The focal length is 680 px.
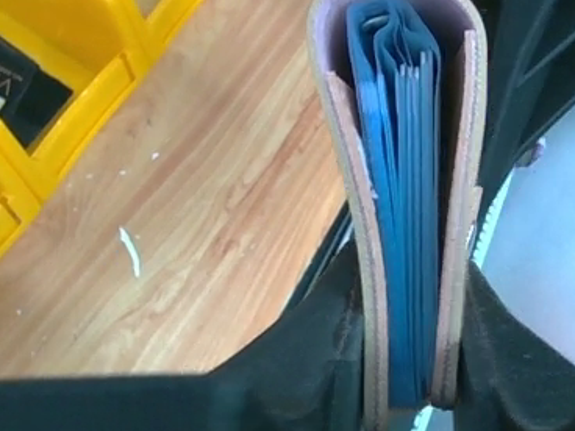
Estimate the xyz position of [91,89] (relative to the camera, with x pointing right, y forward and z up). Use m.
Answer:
(-0.119, 0.445, 0.079)

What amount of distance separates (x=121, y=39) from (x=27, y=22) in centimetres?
7.2

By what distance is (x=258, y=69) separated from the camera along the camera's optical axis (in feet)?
1.837

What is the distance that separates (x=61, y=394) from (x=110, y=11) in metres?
0.430

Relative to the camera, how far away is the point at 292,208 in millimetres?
533

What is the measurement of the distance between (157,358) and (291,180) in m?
0.167

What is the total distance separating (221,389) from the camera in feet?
0.140

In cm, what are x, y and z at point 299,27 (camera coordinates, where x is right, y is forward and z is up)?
(1.2, 59.3, 16.6)

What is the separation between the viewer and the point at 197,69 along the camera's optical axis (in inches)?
21.07

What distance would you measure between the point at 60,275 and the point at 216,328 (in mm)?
103

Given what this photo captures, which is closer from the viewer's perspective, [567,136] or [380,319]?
[380,319]

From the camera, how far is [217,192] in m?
0.510

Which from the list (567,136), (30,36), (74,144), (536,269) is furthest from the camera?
(567,136)

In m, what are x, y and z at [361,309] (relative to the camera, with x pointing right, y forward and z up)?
(0.012, 0.104, -0.014)

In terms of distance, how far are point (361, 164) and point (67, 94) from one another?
41.1 cm

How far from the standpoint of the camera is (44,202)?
425 millimetres

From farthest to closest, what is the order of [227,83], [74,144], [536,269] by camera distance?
[536,269], [227,83], [74,144]

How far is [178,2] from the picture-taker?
1.626 ft

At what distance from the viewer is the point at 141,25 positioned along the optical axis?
460mm

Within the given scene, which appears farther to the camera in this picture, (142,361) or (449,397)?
(142,361)

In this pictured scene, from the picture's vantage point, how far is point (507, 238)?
624 millimetres

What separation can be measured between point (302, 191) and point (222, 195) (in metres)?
0.066

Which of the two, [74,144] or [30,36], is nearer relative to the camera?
[74,144]
